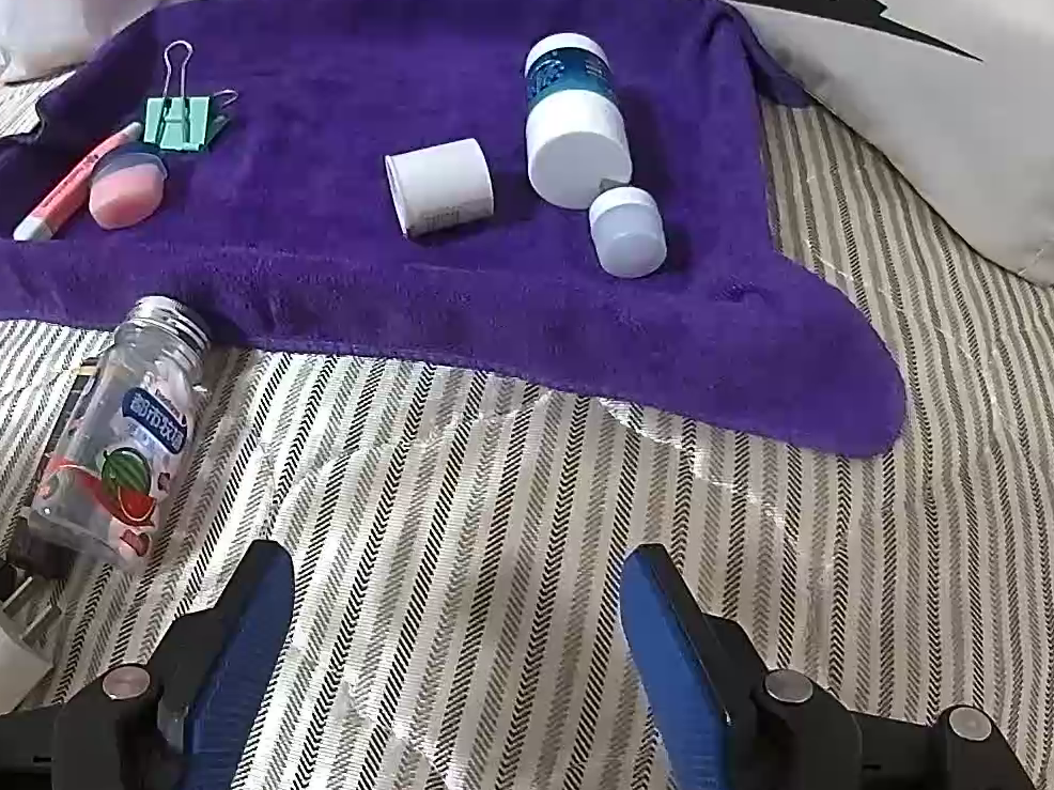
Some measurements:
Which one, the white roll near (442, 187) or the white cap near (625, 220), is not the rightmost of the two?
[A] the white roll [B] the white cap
[A] the white roll

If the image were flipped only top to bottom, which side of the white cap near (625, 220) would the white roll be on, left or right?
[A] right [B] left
[B] left

